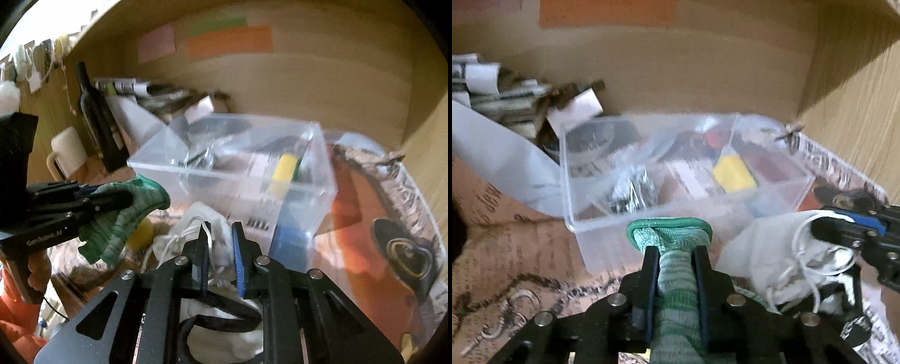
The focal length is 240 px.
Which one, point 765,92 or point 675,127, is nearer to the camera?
point 675,127

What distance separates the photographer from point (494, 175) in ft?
0.667

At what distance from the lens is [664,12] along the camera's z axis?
0.305 metres

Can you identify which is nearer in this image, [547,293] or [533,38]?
[547,293]

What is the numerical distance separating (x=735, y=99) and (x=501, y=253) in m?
0.449

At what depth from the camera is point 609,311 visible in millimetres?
74

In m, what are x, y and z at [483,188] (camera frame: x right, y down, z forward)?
(-0.182, 0.003, 0.176)

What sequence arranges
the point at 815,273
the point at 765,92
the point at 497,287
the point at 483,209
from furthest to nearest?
the point at 765,92, the point at 483,209, the point at 497,287, the point at 815,273

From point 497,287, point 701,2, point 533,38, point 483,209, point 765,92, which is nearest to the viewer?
point 497,287

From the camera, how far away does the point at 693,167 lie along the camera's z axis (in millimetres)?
356

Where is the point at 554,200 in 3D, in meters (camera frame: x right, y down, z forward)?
(-0.140, 0.020, 0.252)

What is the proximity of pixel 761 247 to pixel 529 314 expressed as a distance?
194 millimetres

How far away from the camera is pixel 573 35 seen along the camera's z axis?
0.930 ft

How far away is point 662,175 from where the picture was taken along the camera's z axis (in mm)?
331

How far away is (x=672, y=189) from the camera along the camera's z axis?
31.1cm

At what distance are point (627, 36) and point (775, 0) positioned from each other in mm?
279

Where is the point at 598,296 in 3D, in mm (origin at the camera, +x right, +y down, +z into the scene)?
(-65, 94, 178)

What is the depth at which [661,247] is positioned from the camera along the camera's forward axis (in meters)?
0.139

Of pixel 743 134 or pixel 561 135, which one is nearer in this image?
pixel 561 135

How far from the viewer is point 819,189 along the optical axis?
1.202 feet

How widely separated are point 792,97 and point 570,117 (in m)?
0.450

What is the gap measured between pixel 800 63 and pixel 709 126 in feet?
0.940

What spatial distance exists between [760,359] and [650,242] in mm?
100
